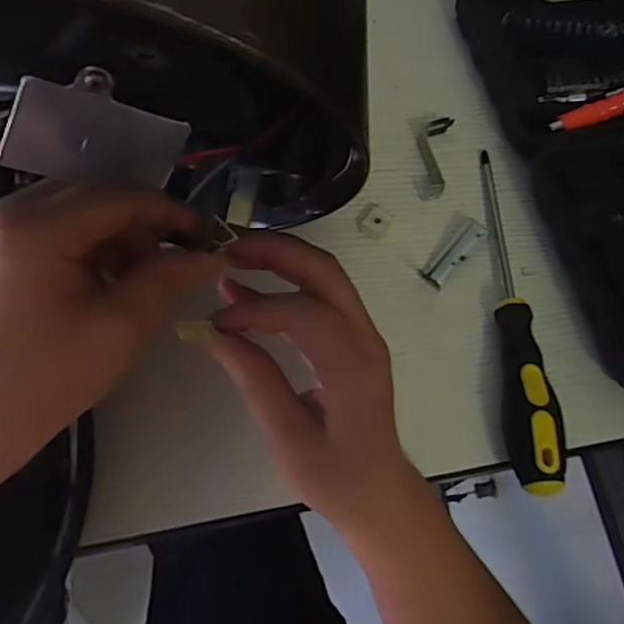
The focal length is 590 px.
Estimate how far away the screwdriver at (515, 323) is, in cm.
35.3
